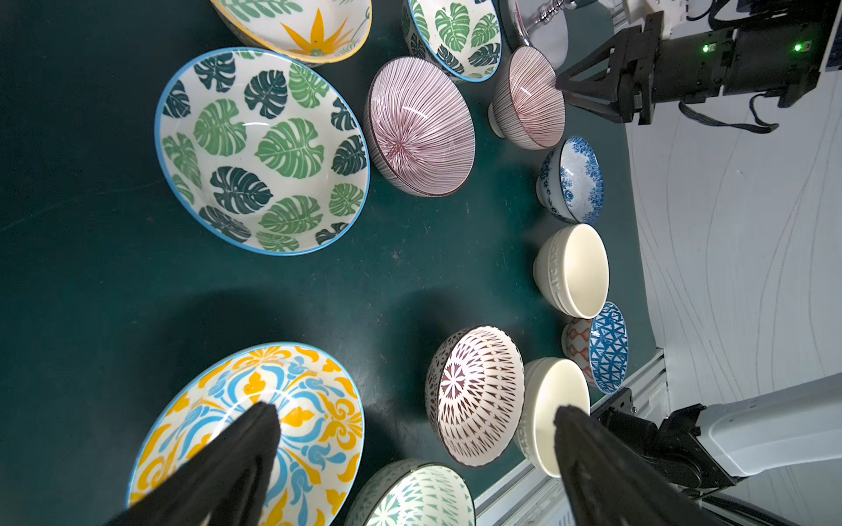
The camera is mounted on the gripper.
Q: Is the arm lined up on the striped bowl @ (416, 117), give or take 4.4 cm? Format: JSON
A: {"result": false}
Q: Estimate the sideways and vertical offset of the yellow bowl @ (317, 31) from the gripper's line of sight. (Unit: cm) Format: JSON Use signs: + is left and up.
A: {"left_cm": 8.2, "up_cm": 13.2}
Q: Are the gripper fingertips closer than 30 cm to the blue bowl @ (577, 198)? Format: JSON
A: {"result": false}
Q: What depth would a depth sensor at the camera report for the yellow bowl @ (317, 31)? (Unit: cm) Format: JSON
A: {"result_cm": 24.4}
